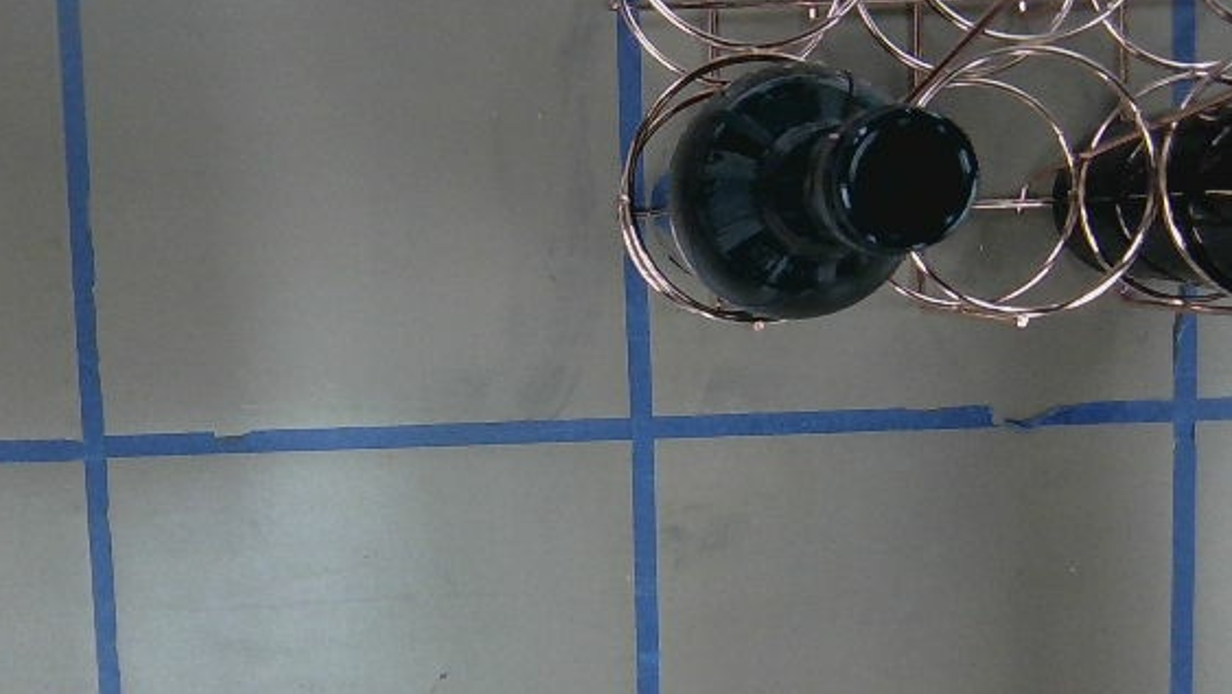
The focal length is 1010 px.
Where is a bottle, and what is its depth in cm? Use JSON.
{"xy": [808, 180], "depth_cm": 20.4}
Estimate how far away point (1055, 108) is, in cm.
43.2
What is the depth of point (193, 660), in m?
0.46
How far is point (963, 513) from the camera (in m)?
0.45
